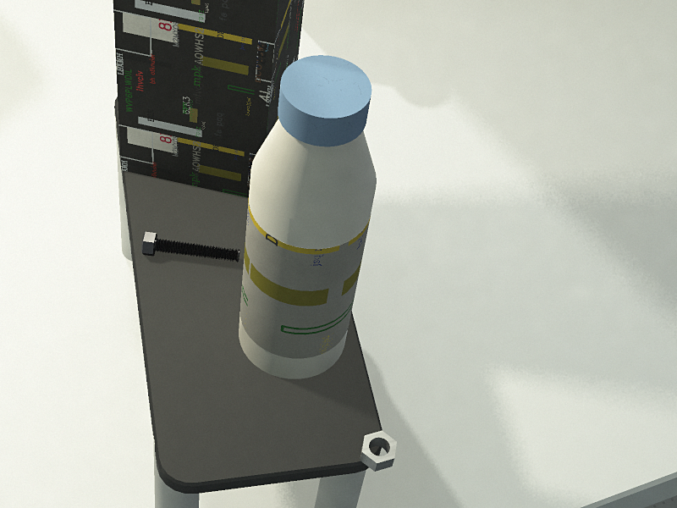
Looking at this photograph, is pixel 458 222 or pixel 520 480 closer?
pixel 520 480

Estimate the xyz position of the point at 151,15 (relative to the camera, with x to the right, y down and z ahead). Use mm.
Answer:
(-74, -94, 466)

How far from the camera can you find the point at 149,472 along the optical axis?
556 millimetres

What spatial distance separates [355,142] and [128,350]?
248 millimetres

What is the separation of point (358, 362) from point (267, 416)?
0.05 m

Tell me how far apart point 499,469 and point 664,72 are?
13.20 inches

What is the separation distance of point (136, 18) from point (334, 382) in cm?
16.6

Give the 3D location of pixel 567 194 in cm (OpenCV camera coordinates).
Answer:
(13.7, -3.6, 70.2)

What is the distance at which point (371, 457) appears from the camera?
0.45m

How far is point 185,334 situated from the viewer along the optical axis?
487 millimetres

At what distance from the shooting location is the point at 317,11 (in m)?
0.78

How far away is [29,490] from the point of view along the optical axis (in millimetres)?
543

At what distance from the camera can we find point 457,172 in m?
0.70

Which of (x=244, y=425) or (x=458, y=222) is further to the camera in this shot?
(x=458, y=222)

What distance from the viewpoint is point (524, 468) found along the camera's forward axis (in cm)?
58.0

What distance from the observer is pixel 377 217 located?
67.4 cm

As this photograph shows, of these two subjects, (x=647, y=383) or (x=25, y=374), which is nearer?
(x=25, y=374)
